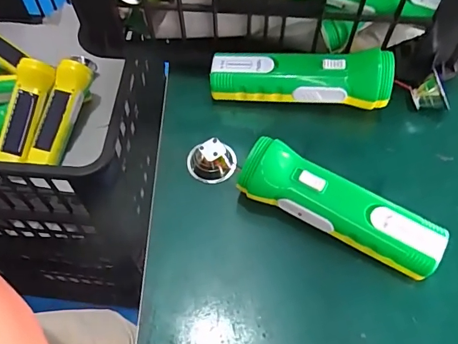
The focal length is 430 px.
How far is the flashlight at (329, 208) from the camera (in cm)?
34.5
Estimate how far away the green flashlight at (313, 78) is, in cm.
40.6
